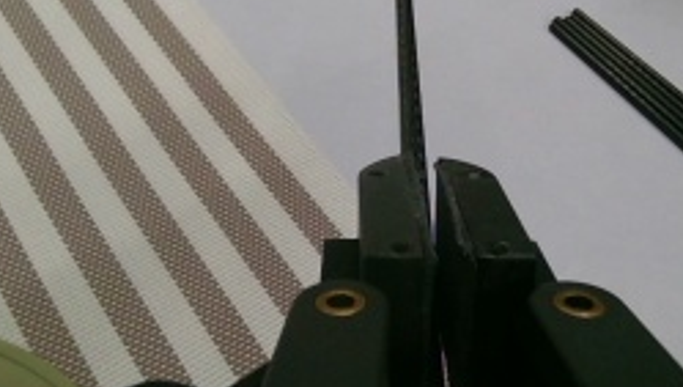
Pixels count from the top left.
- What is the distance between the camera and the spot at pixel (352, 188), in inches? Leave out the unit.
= 9.0
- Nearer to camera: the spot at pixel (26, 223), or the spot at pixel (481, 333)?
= spot at pixel (481, 333)
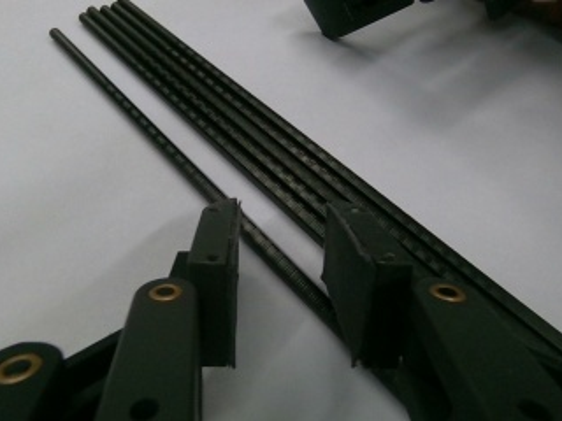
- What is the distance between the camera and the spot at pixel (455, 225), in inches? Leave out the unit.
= 5.3
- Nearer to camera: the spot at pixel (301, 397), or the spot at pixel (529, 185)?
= spot at pixel (301, 397)
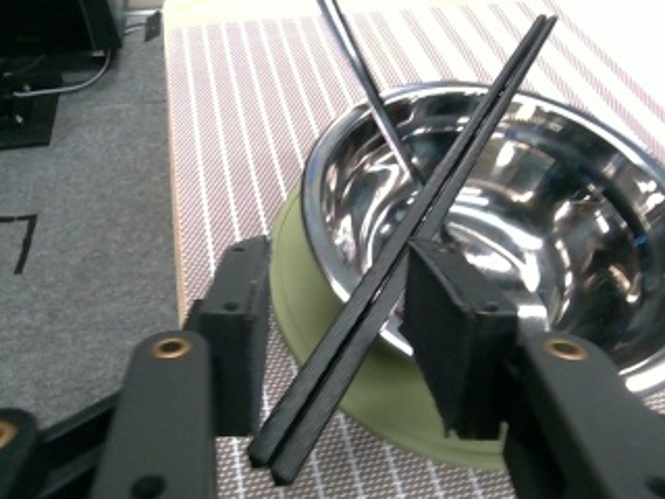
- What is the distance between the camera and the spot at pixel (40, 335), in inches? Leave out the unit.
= 33.0
